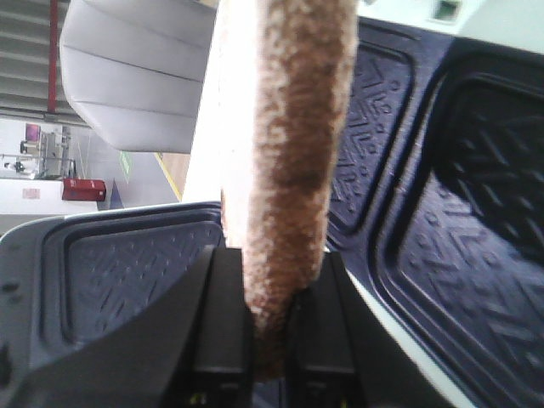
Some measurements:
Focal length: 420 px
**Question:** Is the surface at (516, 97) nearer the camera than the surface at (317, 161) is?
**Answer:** Nope

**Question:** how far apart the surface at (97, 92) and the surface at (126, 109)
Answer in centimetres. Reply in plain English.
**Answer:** Taking depth into account, the surface at (97, 92) and the surface at (126, 109) are 9.3 cm apart.

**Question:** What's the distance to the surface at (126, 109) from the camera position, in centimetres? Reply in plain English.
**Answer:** By my estimate, the surface at (126, 109) is 128.8 cm from the camera.

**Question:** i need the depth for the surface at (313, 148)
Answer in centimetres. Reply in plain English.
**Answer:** The photo places the surface at (313, 148) at a depth of 7.3 cm.

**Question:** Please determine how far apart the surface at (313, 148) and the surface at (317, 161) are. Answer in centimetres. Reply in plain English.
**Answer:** The vector from the surface at (313, 148) to the surface at (317, 161) has a length of 0.3 cm.

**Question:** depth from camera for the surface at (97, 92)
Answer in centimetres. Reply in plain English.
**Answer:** In this image, the depth of the surface at (97, 92) is roughly 125.9 cm.

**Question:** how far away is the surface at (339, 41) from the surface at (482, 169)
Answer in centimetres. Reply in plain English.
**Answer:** In the real scene, the surface at (482, 169) and the surface at (339, 41) are separated by 14.5 cm, point to point.

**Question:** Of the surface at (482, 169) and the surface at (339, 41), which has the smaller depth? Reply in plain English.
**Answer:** Between the surface at (482, 169) and the surface at (339, 41), the lens is nearest to the surface at (339, 41).

